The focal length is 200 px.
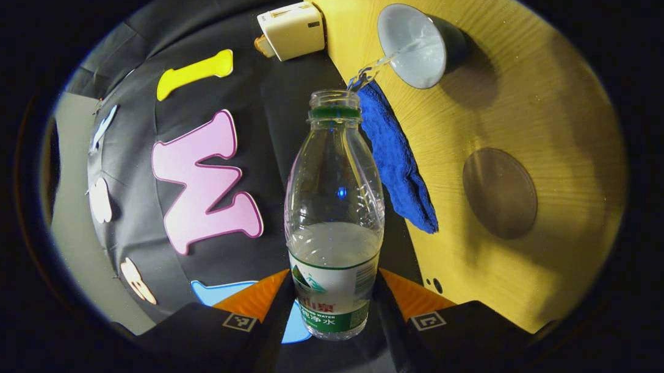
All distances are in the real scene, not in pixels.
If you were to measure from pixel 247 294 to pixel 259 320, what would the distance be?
3.2 cm

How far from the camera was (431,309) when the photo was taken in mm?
70

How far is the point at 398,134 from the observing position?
273 millimetres

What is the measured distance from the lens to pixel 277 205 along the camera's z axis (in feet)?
1.38

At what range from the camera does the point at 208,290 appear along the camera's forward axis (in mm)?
377

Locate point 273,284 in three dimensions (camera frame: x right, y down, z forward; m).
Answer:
(-0.038, 0.072, 0.109)

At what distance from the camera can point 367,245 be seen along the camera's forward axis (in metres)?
0.10

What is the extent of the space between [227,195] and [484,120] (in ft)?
1.54

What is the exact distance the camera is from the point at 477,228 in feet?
0.54

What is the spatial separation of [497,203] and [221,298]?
595 mm

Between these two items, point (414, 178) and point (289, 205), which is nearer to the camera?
point (289, 205)

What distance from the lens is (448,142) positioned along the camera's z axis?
17.1cm

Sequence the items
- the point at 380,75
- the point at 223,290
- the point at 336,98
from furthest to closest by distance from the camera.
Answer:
1. the point at 223,290
2. the point at 380,75
3. the point at 336,98

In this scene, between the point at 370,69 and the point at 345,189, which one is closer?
the point at 345,189

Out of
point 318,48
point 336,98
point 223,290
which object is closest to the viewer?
point 336,98

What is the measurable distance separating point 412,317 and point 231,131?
0.50 meters

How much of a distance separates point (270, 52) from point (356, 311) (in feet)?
2.15

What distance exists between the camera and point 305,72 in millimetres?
470

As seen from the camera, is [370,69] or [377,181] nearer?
[377,181]

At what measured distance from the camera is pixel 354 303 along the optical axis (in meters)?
0.10

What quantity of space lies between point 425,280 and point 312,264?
496mm

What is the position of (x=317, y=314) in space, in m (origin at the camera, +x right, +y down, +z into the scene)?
(-0.010, 0.093, 0.101)

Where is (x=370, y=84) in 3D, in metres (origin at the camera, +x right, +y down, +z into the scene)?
(0.063, -0.188, 0.277)
